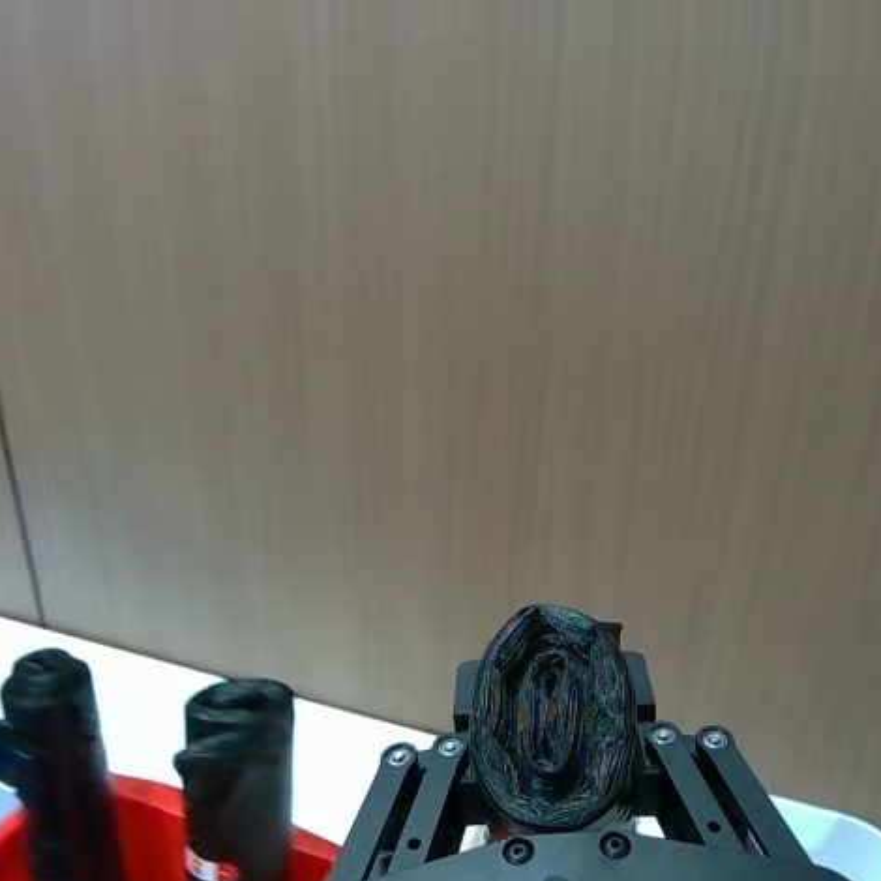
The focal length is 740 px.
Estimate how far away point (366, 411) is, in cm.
47.0
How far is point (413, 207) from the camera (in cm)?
41.7
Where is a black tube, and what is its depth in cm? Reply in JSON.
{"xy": [235, 760], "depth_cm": 30.9}
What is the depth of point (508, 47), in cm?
37.5
